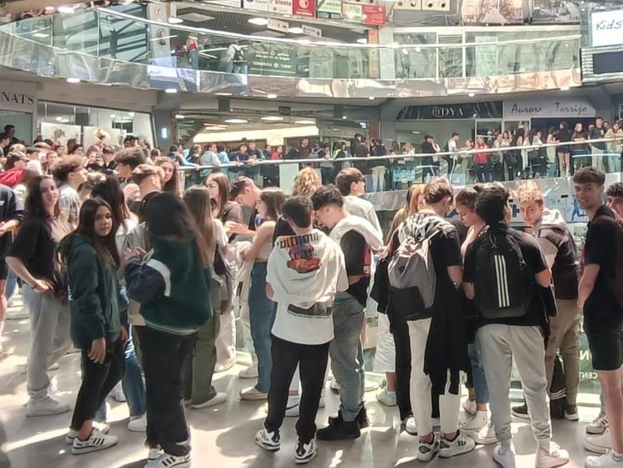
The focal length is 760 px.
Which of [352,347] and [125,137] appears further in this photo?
[125,137]

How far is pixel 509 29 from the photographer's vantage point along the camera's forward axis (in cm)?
3047

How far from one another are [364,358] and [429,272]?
8.04ft

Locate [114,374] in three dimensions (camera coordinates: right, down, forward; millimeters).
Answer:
(-1167, 838, 5262)

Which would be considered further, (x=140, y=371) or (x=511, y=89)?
(x=511, y=89)

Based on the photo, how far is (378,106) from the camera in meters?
28.7

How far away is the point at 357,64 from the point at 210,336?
2013cm

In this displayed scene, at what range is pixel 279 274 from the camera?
4.78 metres

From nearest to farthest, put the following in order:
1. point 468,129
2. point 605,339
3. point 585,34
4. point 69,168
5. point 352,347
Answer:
point 605,339 → point 352,347 → point 69,168 → point 585,34 → point 468,129

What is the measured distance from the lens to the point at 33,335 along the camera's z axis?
5973 mm

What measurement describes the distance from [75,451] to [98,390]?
0.40m

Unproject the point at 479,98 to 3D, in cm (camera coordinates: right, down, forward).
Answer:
(620, -502, 2744)

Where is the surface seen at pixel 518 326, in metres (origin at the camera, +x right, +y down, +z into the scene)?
(1.24, 0.55, 4.49)

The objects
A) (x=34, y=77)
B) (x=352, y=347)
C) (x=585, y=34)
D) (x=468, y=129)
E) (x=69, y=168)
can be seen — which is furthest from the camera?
(x=468, y=129)

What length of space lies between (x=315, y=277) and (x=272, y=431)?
1.05 m

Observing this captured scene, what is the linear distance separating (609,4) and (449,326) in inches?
896

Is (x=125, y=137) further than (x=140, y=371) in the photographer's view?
Yes

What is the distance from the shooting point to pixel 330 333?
4.80 meters

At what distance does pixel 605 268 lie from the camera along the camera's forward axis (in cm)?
433

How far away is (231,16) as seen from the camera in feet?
94.2

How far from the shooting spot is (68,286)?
514 centimetres

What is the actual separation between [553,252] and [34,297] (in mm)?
3831

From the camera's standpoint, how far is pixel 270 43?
22.7 m
